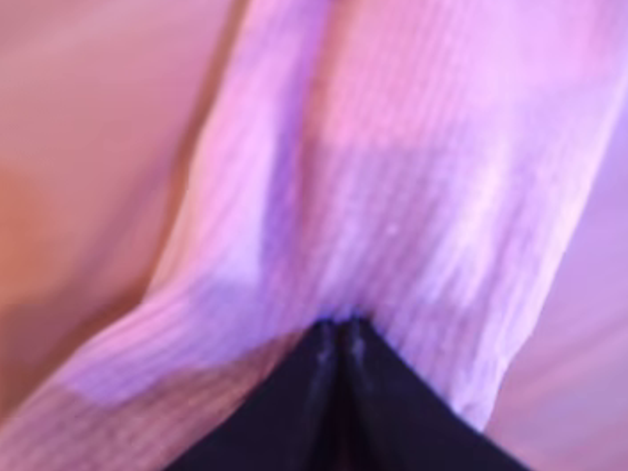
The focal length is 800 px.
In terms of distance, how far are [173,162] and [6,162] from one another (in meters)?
0.026

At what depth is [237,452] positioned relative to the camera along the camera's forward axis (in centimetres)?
9.1

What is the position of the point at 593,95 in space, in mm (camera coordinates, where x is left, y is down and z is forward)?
(-46, -23, 131)

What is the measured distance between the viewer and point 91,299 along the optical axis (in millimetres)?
130

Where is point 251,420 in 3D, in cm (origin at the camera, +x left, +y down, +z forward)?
(0.7, 2.2, 9.9)

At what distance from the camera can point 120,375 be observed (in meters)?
0.123

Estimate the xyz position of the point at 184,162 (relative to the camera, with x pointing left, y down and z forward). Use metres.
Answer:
(0.021, -0.012, 0.128)

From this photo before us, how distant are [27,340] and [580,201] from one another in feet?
0.303

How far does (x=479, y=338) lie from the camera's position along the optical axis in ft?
0.427

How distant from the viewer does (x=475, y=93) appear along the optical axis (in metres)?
0.125

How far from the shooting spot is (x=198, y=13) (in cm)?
12.5

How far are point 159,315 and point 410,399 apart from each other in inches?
1.62

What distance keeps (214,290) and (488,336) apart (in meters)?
0.044

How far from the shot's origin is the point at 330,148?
0.124 metres

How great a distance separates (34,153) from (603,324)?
0.324 feet

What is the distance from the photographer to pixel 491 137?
12.6 centimetres

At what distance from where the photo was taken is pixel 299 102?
0.409 feet
